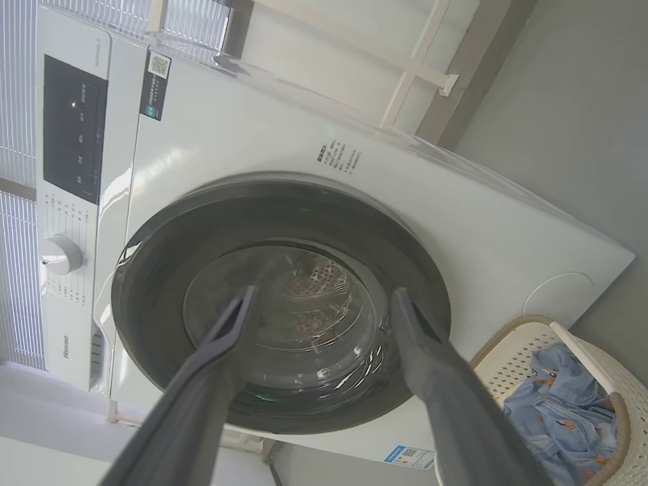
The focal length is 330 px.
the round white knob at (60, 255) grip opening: 5.7 centimetres.
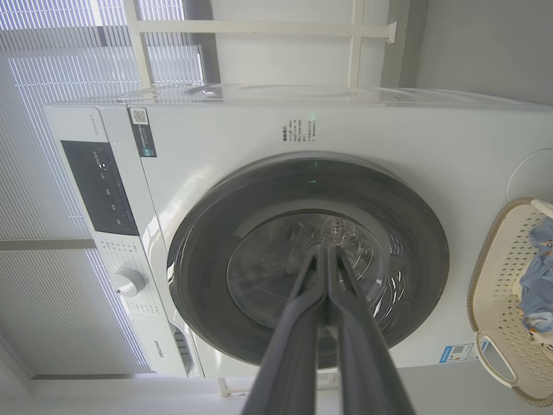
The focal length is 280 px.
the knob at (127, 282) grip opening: 5.3 centimetres.
